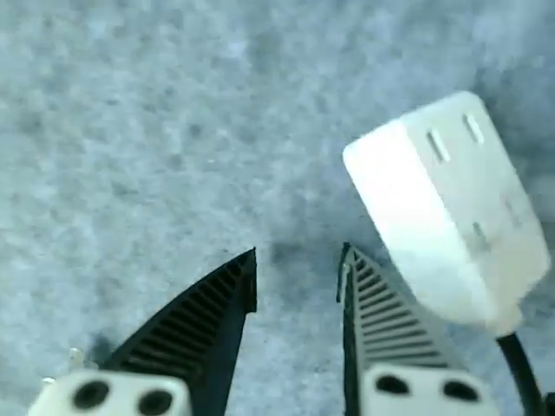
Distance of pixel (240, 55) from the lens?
0.101 metres from the camera.

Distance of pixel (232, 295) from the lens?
0.107 metres from the camera.

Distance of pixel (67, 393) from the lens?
0.071 metres from the camera.

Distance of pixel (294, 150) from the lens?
0.111 metres from the camera.

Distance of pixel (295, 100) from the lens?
0.106 metres from the camera.

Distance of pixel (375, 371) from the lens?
0.077 metres from the camera.

